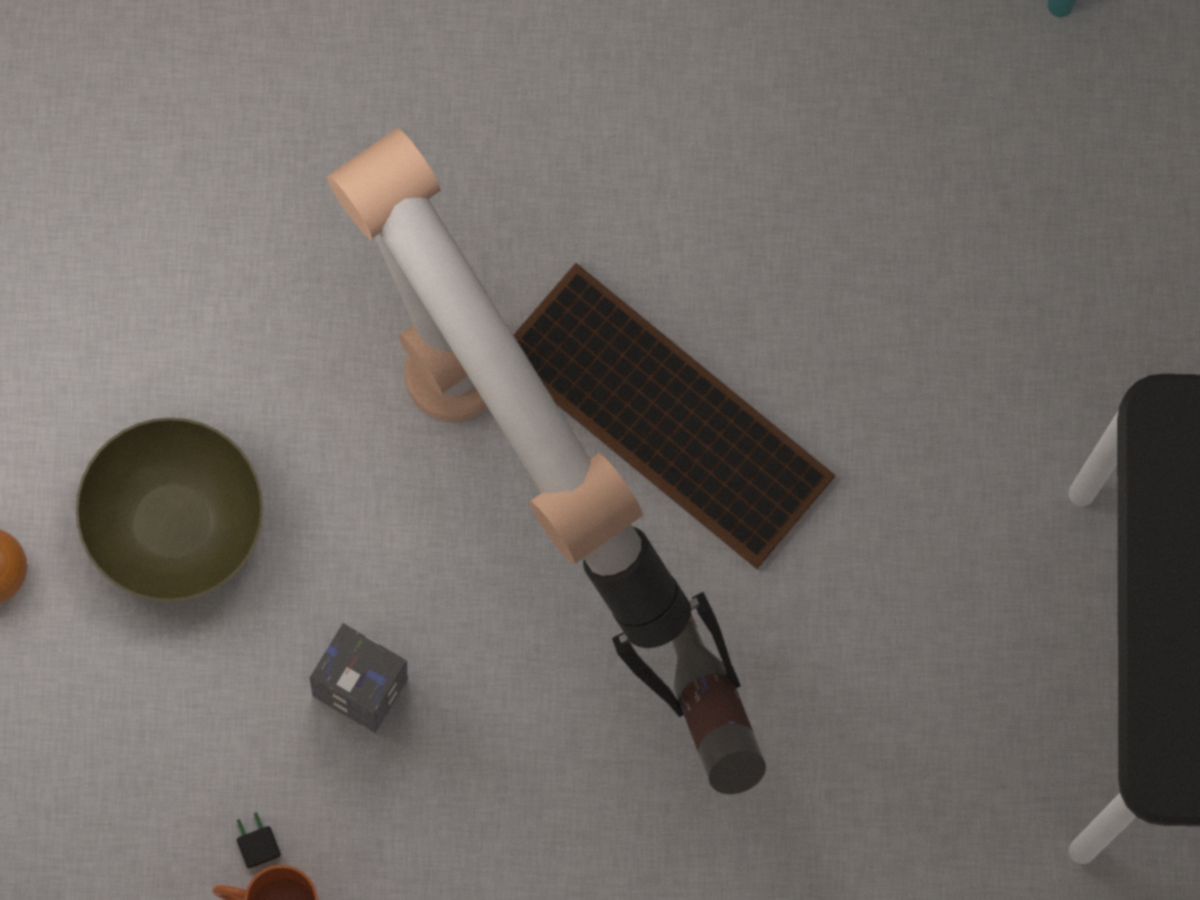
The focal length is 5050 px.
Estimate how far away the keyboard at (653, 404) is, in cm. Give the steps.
Physical size ≈ 35.7 cm
Endpoints: (536, 308), (796, 522)
Apparent size = √((796 - 536)² + (522 - 308)²) = 337 px
Distance from the camera = focal length · physical size / apparent size = 5050 · 35.7 / 337 = 535.0 cm
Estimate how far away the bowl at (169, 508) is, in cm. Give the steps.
Physical size ≈ 19.1 cm
Endpoints: (104, 574), (234, 444)
Apparent size = √((234 - 104)² + (574 - 444)²) = 184 px
Distance from the camera = focal length · physical size / apparent size = 5050 · 19.1 / 184 = 524.2 cm
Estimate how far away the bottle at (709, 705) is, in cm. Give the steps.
Physical size ≈ 5.9 cm
Endpoints: (684, 715), (738, 694)
Apparent size = √((738 - 684)² + (715 - 694)²) = 58 px
Distance from the camera = focal length · physical size / apparent size = 5050 · 5.9 / 58 = 513.7 cm
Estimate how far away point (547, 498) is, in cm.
493.3
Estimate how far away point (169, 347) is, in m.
5.352
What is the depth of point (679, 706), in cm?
516.5
